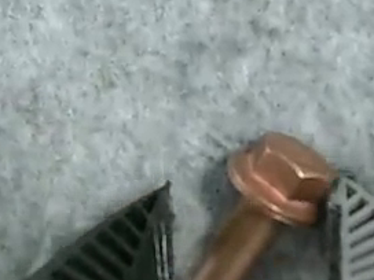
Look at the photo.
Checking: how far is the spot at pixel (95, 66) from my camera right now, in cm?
9.9cm.

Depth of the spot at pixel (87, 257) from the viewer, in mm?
104mm.

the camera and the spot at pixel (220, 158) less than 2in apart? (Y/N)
N.

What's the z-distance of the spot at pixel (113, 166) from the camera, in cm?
10.3cm.

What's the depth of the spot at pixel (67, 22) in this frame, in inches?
3.9in.

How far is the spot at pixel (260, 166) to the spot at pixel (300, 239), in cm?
1.5cm.

